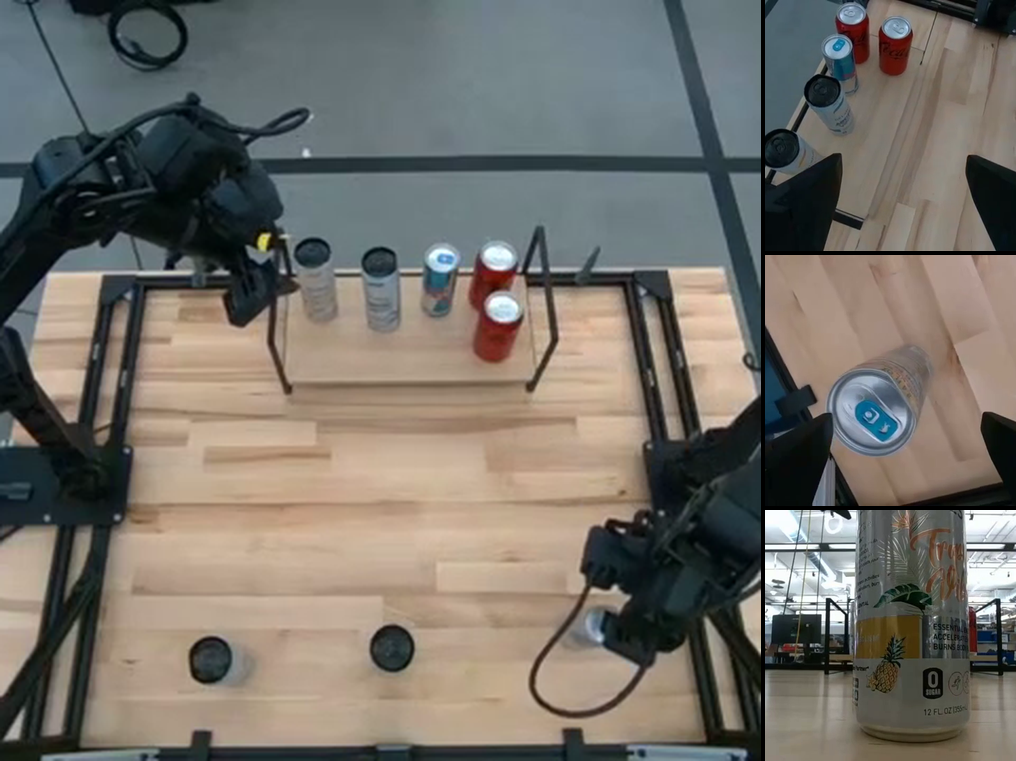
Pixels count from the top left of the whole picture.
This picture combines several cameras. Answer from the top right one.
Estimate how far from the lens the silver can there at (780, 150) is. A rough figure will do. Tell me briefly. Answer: Close to 298 millimeters.
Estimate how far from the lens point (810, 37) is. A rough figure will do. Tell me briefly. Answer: Close to 1600 millimeters.
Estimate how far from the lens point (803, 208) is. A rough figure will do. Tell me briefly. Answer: Close to 62 millimeters.
